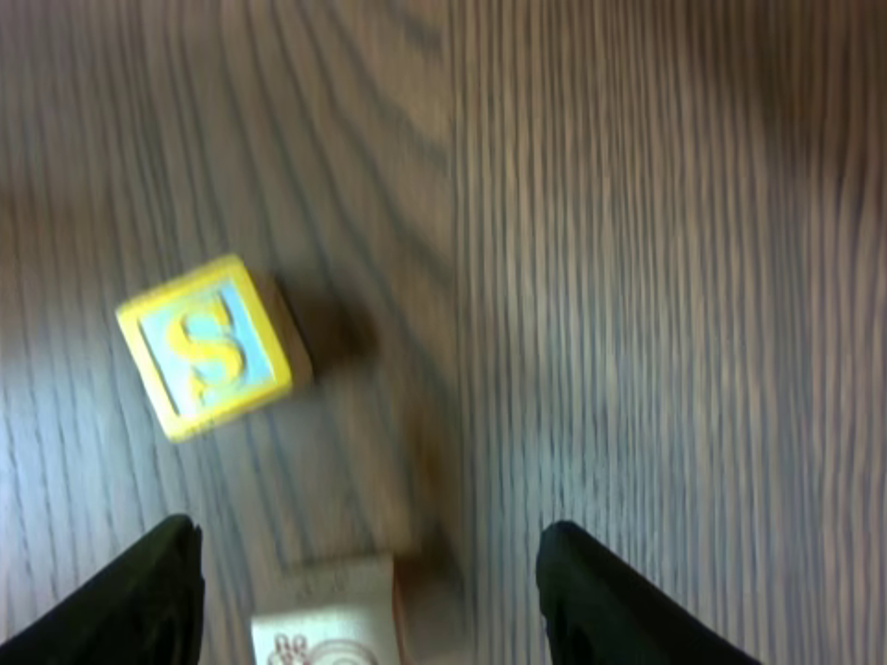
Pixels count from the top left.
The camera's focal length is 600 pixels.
sideways and vertical correction to aim the gripper at the cube seen at <209, 329>?
1. 4 cm left and 2 cm up 2. 4 cm right and 2 cm up
Answer:
1
Give me the range from the camera to the cube seen at <209, 329>.
1. 25 cm 2. 104 cm 3. 51 cm 4. 12 cm
Answer:
4
